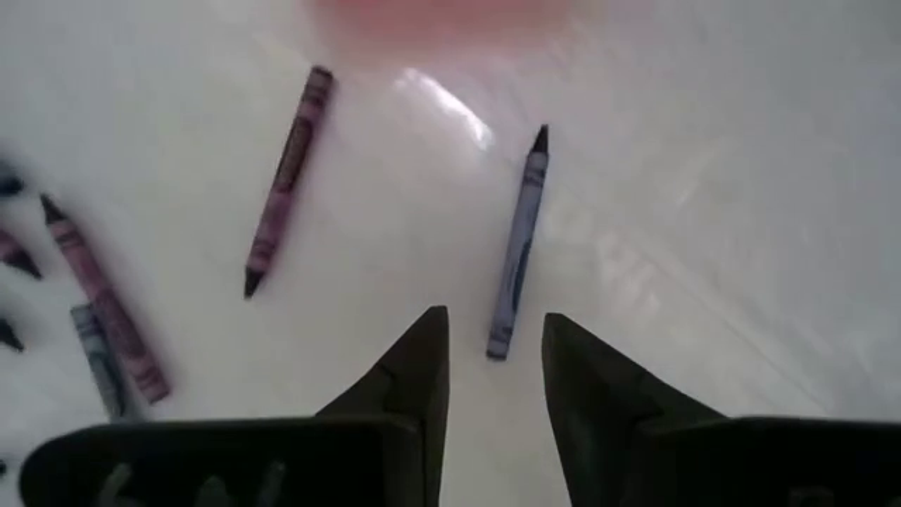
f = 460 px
Prompt: Moving rightward in the image from the purple crayon located at column 287, row 176, is the gripper heading toward or away from the bluish crayon located at column 517, row 241?
Response: Toward

Prompt: If this photo is mirrored horizontally, which side of the purple crayon located at column 287, row 176 will the bluish crayon located at column 517, row 241 be on, left or right?
Response: Left

